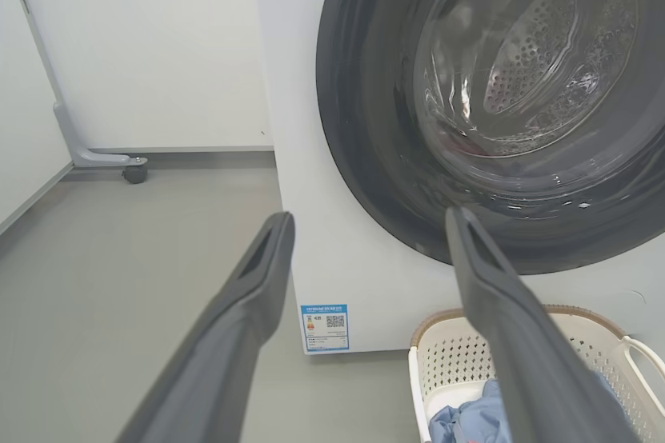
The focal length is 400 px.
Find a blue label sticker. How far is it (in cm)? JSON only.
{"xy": [324, 317], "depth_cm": 55.3}
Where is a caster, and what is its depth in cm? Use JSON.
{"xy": [135, 173], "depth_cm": 100.5}
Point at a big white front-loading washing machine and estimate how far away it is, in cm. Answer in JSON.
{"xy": [538, 23], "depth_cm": 41.5}
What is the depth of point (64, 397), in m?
0.55
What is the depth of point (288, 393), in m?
0.57
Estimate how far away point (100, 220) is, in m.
0.88
